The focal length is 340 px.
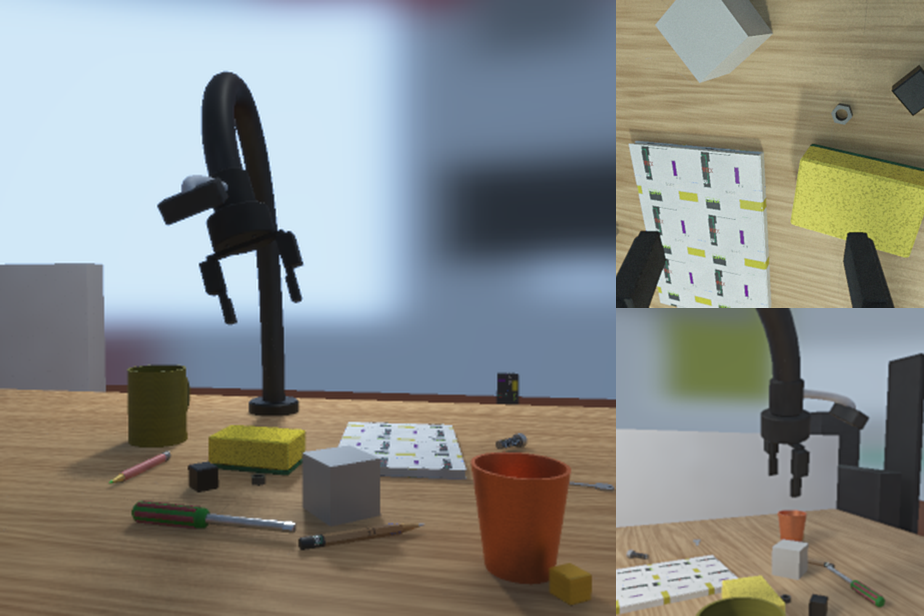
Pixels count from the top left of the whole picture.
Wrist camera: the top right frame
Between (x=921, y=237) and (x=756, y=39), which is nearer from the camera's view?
(x=756, y=39)

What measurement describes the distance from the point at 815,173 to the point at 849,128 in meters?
0.055

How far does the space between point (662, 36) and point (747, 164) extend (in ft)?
0.493

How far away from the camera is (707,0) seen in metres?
0.248

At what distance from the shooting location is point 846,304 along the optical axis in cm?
37.5

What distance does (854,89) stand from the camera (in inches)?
11.43

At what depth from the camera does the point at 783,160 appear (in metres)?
0.337

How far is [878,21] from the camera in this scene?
0.872 feet

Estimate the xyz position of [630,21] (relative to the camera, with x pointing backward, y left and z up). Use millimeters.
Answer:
(-339, 139, 132)

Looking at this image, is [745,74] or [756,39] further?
[745,74]

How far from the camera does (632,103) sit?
375mm

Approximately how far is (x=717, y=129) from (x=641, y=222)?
18.2 centimetres

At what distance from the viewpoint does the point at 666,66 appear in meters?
0.344

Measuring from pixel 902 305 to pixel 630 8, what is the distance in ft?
1.336

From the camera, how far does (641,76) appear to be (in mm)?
359

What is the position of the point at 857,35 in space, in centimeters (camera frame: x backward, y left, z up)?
(-27.4, -7.1, 9.6)

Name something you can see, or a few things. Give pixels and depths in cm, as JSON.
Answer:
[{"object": "sponge", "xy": [861, 198], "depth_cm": 28.0}, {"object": "nut", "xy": [839, 119], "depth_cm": 29.9}, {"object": "book", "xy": [707, 222], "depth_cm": 38.5}, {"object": "cube", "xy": [916, 91], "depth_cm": 25.1}]
